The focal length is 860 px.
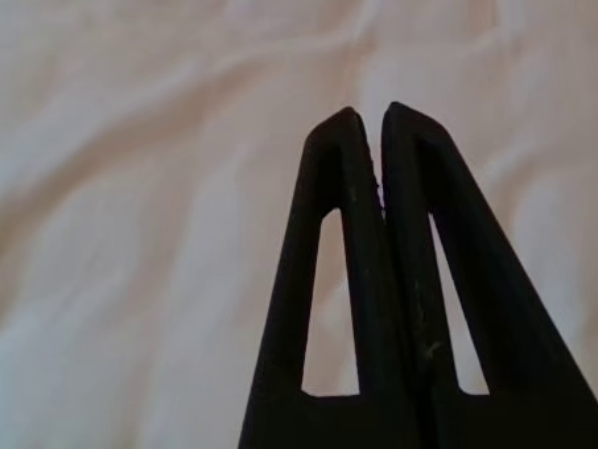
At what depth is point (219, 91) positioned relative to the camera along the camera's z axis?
0.37 meters

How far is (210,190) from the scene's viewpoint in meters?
0.34

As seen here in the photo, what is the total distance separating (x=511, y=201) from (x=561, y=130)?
4.7 centimetres

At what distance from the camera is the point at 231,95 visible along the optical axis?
36.7 cm

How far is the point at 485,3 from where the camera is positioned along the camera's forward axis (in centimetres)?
40.9

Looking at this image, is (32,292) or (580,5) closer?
(32,292)

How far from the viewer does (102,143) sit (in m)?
0.35

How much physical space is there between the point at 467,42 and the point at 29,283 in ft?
0.73

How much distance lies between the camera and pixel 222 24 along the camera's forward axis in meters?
0.39

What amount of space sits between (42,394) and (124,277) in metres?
0.05

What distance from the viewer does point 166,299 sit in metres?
0.32

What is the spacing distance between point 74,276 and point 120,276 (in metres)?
0.02

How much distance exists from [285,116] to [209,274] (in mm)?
80

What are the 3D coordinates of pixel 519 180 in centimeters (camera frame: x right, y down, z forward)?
(9.1, -1.9, 35.3)

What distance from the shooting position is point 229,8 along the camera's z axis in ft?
1.29

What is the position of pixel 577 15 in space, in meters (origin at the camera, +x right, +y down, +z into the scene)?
(0.135, -0.102, 0.409)

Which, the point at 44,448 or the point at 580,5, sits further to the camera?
the point at 580,5

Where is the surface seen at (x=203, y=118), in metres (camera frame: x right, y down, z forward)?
(-0.040, -0.045, 0.360)

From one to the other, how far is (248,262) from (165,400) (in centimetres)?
6.1

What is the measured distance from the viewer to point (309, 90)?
372mm
